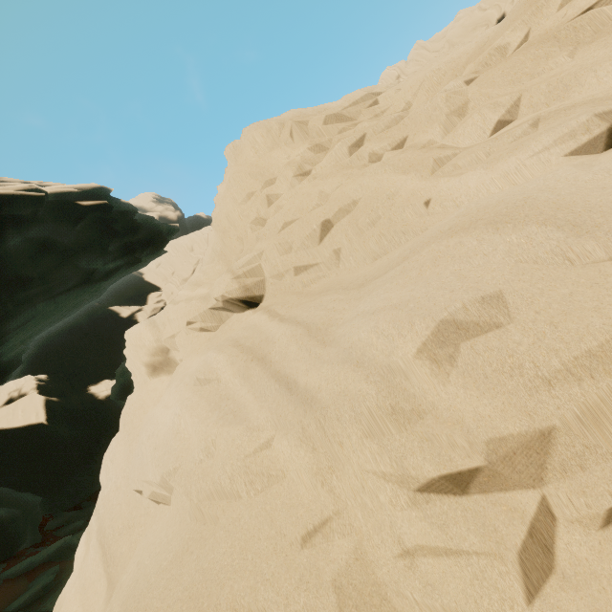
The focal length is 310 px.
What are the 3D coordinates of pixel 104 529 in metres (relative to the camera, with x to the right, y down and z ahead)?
(-2.65, 2.94, 4.02)

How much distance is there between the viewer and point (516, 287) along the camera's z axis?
5.57 feet

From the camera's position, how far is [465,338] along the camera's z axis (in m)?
1.71

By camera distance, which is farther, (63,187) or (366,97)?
(63,187)

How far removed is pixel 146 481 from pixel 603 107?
17.8ft

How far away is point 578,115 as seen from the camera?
2.30 m

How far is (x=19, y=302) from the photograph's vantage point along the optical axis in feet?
41.5

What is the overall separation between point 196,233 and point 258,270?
244 feet

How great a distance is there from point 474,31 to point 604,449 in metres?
55.8

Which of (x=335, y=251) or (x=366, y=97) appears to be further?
(x=366, y=97)

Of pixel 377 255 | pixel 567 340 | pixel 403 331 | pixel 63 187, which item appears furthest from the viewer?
pixel 63 187

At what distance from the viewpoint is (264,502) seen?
7.09 ft

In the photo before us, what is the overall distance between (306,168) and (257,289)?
2082 millimetres

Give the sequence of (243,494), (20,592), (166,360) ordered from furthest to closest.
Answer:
(20,592) → (166,360) → (243,494)

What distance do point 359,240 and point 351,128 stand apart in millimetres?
2442

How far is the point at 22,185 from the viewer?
1084cm

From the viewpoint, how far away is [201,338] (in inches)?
181

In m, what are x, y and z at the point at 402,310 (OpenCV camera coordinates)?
(0.61, 0.03, 1.93)

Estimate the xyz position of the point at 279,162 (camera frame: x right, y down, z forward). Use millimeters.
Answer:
(-448, -2453, 5215)

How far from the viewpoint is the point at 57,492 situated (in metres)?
27.9

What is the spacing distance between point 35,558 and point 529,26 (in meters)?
26.3

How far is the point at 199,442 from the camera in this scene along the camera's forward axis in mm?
2748
